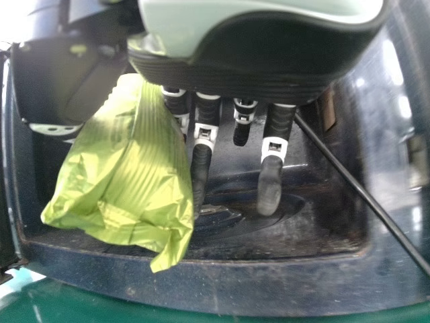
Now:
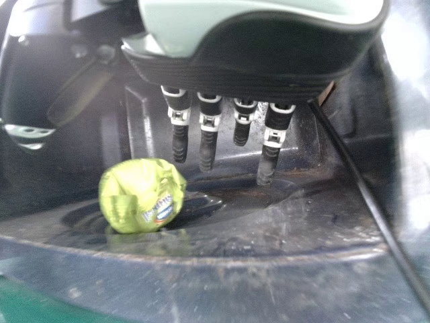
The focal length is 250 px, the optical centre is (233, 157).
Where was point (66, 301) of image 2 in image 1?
[122, 298]
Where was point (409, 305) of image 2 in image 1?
[381, 296]
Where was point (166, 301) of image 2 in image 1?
[210, 291]
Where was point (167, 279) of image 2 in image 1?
[212, 276]
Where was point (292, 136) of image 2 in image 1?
[302, 154]
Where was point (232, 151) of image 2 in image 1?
[247, 166]
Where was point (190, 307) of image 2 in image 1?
[227, 296]
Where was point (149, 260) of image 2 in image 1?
[199, 263]
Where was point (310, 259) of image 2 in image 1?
[310, 261]
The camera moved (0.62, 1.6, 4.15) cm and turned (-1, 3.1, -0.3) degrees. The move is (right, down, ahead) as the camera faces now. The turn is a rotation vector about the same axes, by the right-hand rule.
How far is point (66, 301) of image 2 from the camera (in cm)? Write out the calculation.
Match in image 1: (122, 298)
Lens distortion: too large to triangulate
Depth by eye ≈ 10.8 cm
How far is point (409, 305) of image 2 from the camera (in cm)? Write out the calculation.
Match in image 1: (381, 296)
Lens distortion: too large to triangulate
Depth by eye ≈ 6.6 cm
